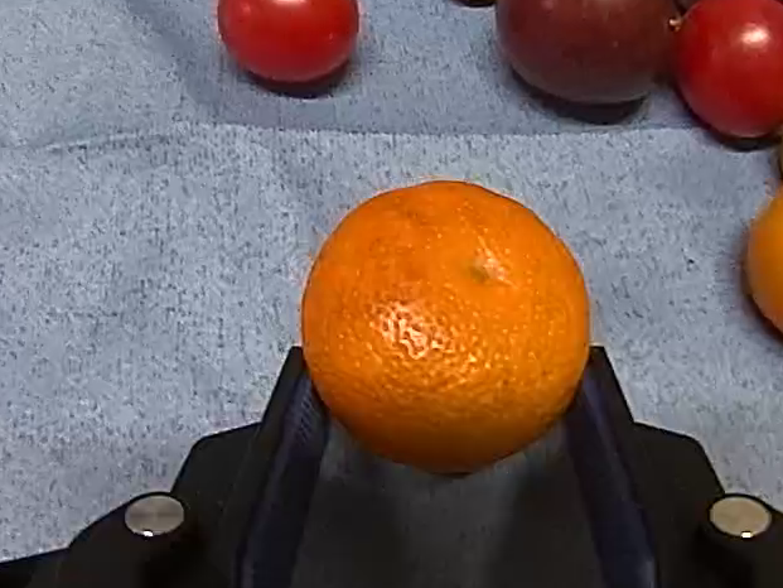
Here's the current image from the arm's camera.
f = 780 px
<question>Supposing the image were spun a quarter turn four times, would the mandarin seen at <448, 323> lie to the right or left of the lone cherry tomato seen at <286, 14>?</question>
<answer>Right</answer>
<question>If depth keying removed only the more distant of the mandarin seen at <448, 323> and the lone cherry tomato seen at <286, 14>, would the lone cherry tomato seen at <286, 14> disappear from the picture?</question>
<answer>Yes</answer>
<question>In a coordinate system for this image where y increases upward, would the lone cherry tomato seen at <286, 14> get a lower y value than the mandarin seen at <448, 323>?</question>
<answer>No</answer>
<question>If a robot misplaced the mandarin seen at <448, 323> onto the lone cherry tomato seen at <286, 14>'s location, which direction in the image fixes it, right or left?</question>
<answer>Right</answer>
<question>Were both items moved onto the same ray from the camera without changing their distances, which would be the occluder, the lone cherry tomato seen at <286, 14> or the mandarin seen at <448, 323>?</question>
<answer>The mandarin</answer>
